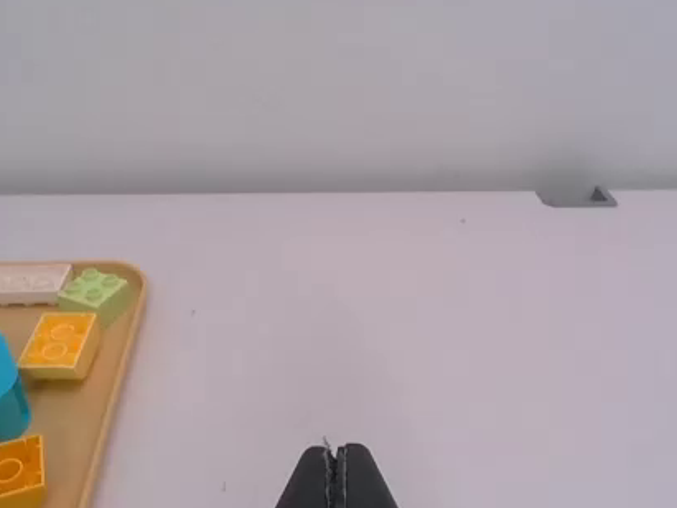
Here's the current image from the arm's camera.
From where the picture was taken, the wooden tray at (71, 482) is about 12.0 inches away.
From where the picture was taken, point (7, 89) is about 20.9 inches away.
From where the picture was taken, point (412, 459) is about 12.9 inches away.
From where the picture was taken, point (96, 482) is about 12.2 inches away.
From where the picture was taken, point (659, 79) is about 22.2 inches away.
